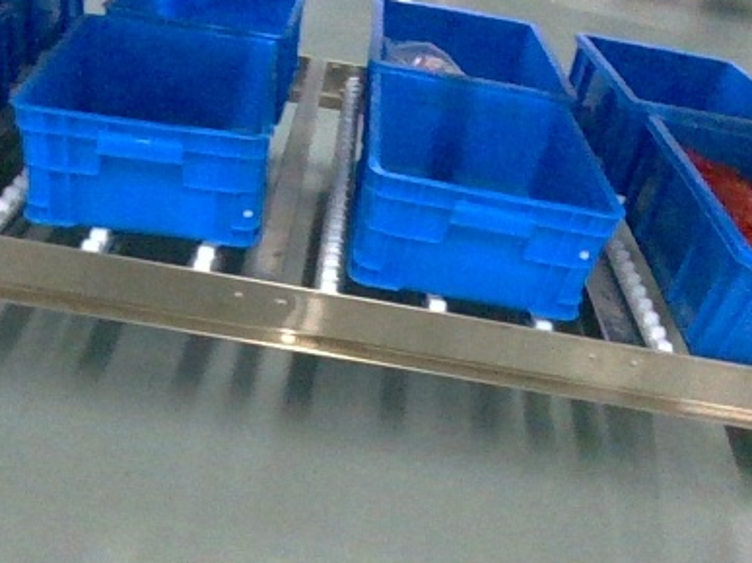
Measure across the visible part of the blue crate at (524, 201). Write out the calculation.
Real size ~ 32.3 cm
Endpoints: (361, 172), (619, 219)
Size in the image = sqrt((619 - 361)**2 + (219 - 172)**2) = 262 px
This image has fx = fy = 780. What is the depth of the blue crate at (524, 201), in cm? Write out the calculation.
Distance from the camera = focal length * real size / size in the image = 780 * 32.3 / 262 = 96.2 cm
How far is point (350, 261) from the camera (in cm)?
104.3
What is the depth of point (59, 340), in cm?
134.9
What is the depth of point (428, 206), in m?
0.95
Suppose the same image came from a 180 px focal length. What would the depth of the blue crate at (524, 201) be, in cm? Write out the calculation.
Distance from the camera = focal length * real size / size in the image = 180 * 32.3 / 262 = 22.2 cm
